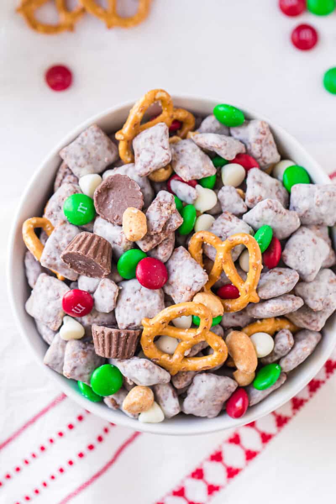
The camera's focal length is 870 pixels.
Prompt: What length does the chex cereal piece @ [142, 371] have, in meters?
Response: About 0.025 meters, I think.

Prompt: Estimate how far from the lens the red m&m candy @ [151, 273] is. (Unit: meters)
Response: Its depth is about 0.354 meters.

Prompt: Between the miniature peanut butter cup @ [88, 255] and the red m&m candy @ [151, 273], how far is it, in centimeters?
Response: About 2.7 centimeters apart.

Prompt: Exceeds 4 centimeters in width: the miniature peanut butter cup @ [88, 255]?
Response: No

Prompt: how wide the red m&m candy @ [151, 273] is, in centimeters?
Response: About 1.4 centimeters, judging by the image.

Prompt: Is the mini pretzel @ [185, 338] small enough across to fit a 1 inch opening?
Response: No

